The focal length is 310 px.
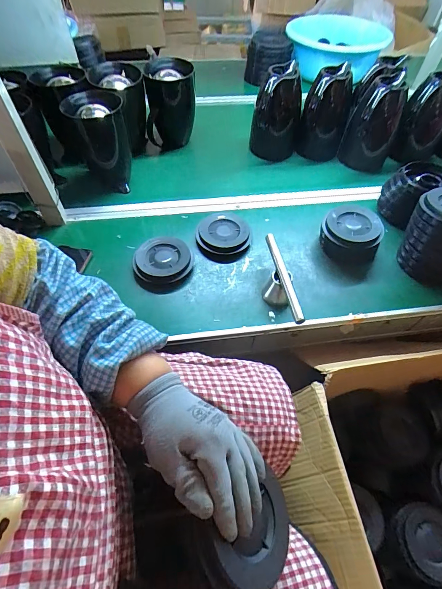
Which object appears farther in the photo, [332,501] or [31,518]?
[332,501]

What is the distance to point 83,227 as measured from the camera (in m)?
0.72

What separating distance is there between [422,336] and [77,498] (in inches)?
33.54

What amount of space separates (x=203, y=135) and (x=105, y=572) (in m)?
1.01

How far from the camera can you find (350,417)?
731mm

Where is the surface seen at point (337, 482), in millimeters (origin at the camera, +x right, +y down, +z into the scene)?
(175, 282, 471)

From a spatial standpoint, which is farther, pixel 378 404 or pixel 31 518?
pixel 378 404

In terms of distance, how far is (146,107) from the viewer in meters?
0.82

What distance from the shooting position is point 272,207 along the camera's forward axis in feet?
2.56

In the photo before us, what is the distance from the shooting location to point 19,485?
175 mm

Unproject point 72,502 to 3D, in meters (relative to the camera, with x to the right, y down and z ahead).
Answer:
(-0.097, 0.136, 0.206)

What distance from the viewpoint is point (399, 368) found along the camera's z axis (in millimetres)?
615

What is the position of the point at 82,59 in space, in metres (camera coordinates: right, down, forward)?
(-0.446, -0.755, 1.013)

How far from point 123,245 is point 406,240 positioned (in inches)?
24.48

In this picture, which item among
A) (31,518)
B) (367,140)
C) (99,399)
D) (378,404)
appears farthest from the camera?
(367,140)

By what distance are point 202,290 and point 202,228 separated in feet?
0.50

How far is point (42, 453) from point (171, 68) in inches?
34.75

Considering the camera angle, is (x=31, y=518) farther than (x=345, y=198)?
No

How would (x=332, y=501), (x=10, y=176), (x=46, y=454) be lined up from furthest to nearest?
(x=10, y=176) → (x=332, y=501) → (x=46, y=454)

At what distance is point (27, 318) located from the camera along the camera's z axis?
10.26 inches

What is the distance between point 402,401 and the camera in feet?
2.35

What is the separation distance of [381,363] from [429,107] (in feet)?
2.31

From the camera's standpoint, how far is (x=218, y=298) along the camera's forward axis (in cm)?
61.8
